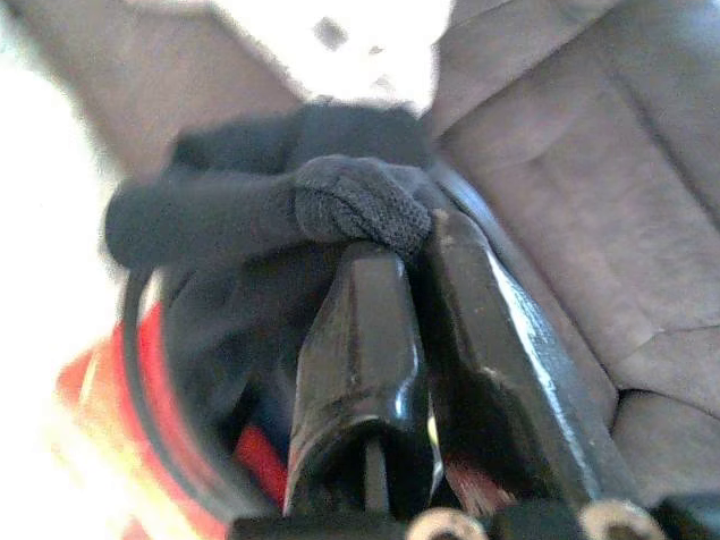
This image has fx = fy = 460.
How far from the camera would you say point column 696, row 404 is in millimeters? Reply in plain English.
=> The distance from the camera to point column 696, row 404 comes out to 881 millimetres.
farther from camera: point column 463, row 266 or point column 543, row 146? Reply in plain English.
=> In terms of distance to the camera, between point column 463, row 266 and point column 543, row 146 the larger belongs to point column 543, row 146.
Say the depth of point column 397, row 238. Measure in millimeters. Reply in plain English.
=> Point column 397, row 238 appears at a camera distance of 78 millimetres.
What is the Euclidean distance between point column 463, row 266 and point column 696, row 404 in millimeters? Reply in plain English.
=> Taking depth into account, point column 463, row 266 and point column 696, row 404 are 1059 millimetres apart.
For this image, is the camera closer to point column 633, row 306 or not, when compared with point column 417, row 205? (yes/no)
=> No.
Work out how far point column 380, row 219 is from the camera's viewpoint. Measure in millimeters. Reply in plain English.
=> In camera coordinates, point column 380, row 219 has a depth of 79 millimetres.
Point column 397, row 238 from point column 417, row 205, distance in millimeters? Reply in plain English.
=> Point column 397, row 238 and point column 417, row 205 are 8 millimetres apart.
